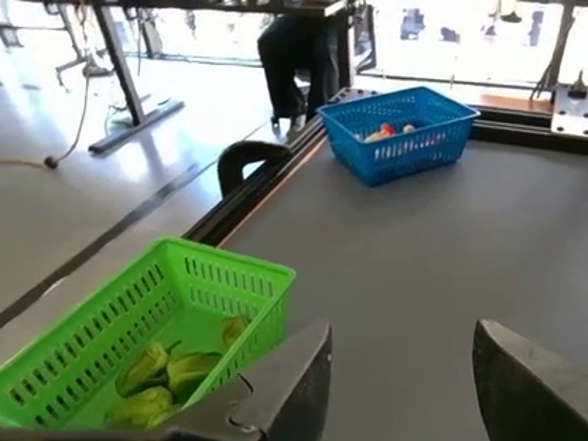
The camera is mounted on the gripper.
How far do I shift left or right to line up with the green basket at (192,284)? Roughly is fine.

left by 14 cm

What is the forward (approach-axis) distance from the jaw tips to the green basket at (192,284)? Roughly is fine.

22 cm

How far does the blue basket at (393,157) sit from the gripper fingertips? Roughly is fine.

40 cm

